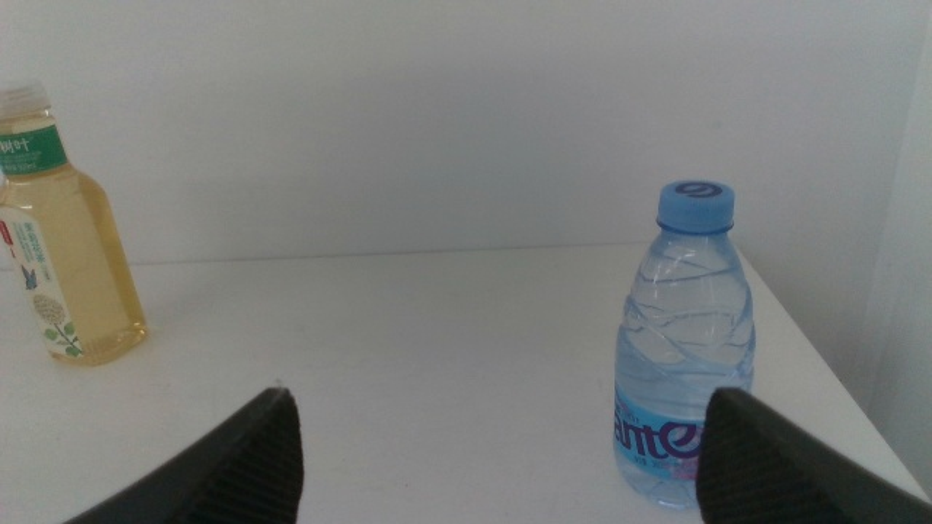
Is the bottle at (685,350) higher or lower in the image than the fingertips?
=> higher
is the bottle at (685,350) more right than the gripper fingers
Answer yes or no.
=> yes
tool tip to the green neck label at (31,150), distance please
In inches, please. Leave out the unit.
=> 17.7
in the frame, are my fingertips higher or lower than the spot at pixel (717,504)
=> higher
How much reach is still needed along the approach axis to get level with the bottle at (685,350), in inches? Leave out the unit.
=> 6.3
